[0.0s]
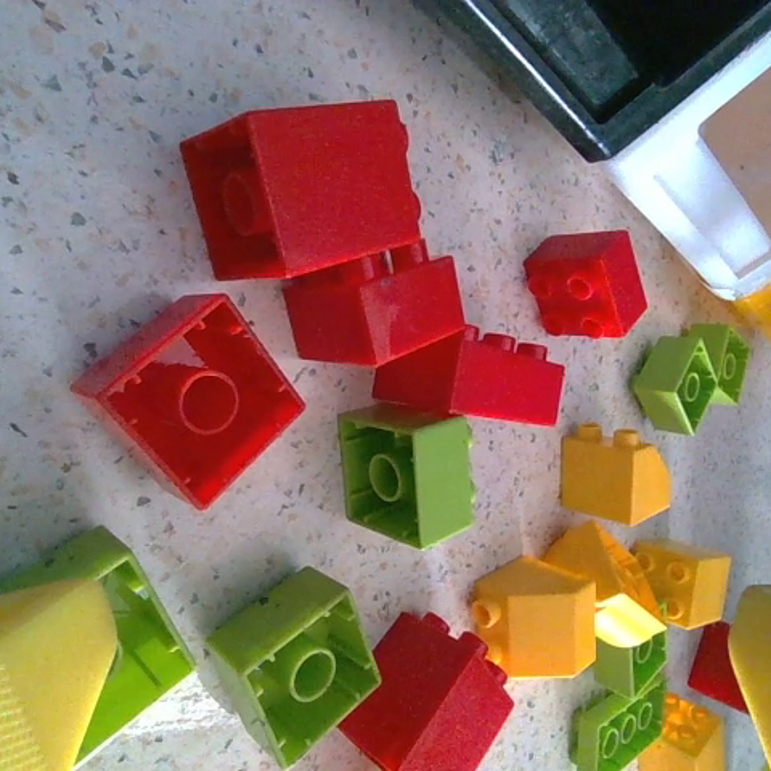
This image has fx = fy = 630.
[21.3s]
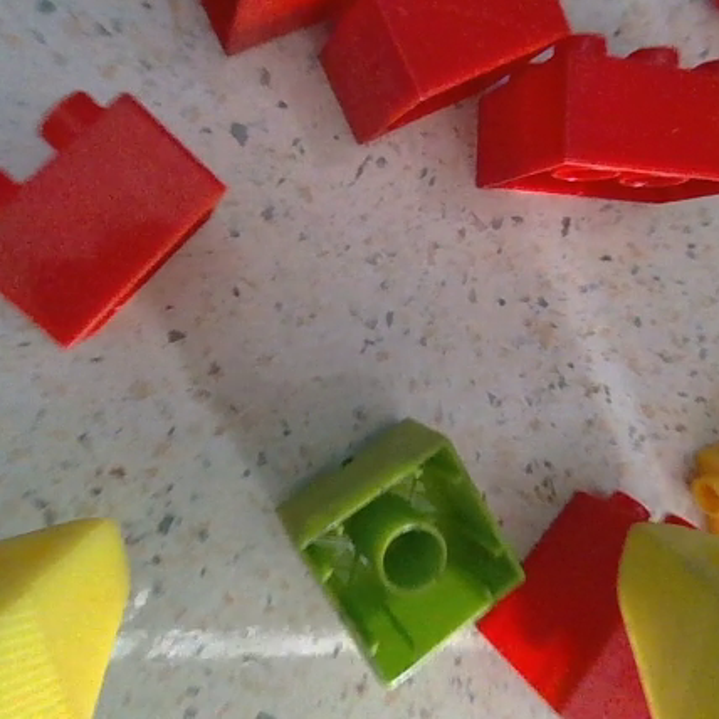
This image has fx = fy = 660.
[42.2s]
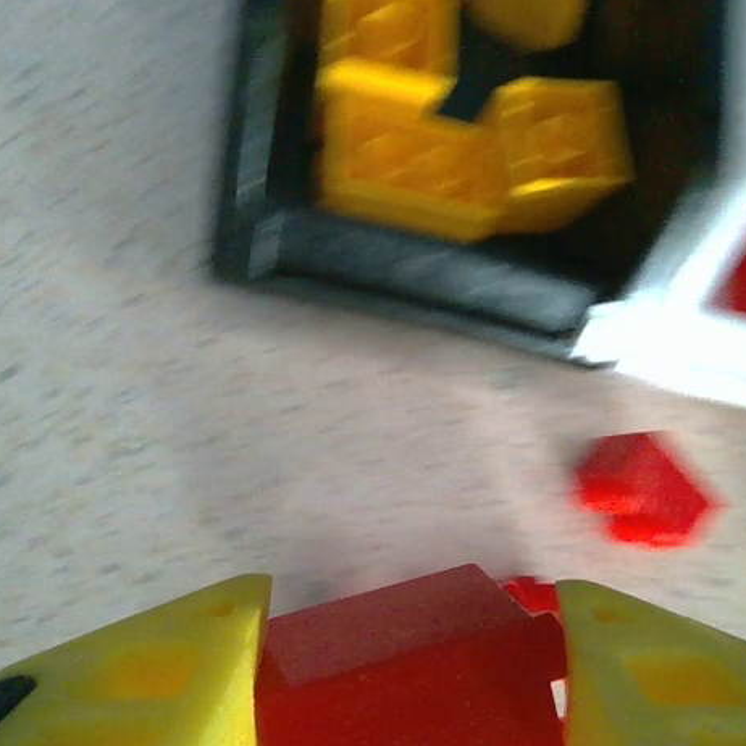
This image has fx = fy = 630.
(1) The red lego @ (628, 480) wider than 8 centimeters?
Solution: Nope.
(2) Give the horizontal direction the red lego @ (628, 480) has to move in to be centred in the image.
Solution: Left.
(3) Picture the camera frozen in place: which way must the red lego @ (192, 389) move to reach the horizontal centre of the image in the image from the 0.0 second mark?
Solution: Right.
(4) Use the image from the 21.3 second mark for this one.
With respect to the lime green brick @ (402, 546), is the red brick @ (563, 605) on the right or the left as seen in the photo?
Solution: Right.
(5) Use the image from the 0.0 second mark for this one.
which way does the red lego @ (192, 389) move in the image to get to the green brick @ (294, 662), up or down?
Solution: Down.
